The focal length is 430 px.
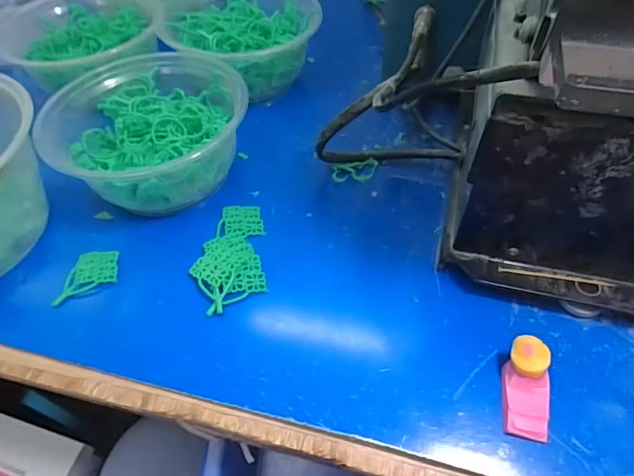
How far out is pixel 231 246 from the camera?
0.909ft

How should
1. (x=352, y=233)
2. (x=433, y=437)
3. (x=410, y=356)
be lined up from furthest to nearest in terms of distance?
1. (x=352, y=233)
2. (x=410, y=356)
3. (x=433, y=437)

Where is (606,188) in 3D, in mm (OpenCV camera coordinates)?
(128, -22, 192)

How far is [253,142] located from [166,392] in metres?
0.20

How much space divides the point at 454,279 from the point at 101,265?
0.22 metres

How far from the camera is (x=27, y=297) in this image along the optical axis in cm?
28.9

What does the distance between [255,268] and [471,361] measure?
0.441ft

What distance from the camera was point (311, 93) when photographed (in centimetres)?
40.1

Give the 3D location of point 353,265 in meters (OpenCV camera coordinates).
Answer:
(0.023, 0.018, 0.276)

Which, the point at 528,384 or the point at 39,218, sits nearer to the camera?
the point at 528,384

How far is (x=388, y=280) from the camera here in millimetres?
268

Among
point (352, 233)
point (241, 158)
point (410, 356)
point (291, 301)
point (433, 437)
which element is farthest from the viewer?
point (241, 158)

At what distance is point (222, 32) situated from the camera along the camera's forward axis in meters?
0.34

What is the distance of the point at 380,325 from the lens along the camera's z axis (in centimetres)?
24.9

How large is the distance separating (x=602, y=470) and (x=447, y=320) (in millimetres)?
95

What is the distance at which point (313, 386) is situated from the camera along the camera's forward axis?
0.746ft

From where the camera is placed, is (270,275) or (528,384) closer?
(528,384)

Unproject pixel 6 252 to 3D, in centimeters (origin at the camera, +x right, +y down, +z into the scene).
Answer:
(-19.4, 0.9, 27.1)

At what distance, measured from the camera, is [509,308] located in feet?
0.82

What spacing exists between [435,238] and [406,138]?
10.4 cm

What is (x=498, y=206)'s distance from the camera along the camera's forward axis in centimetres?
22.3

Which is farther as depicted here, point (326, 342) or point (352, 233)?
point (352, 233)
